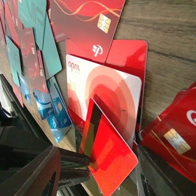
Operator: Identify whichever of the spot at 119,16 and the blue card at 53,112 lies farther from the camera.
Robot: blue card at 53,112
Operator: Which one's further back, the spot at 131,70 or the spot at 190,26?
Robot: spot at 131,70
Operator: what is the distance from camera to the spot at 69,121 minus the distance to the spot at 34,144
[cm]
Robot: 3.8
Operator: Looking at this photo, is the spot at 22,41 farther from the camera than the spot at 179,159?
Robot: yes
Operator: Say how far the blue card at 53,112 is from the spot at 34,144. [cm]
Robot: 7.3
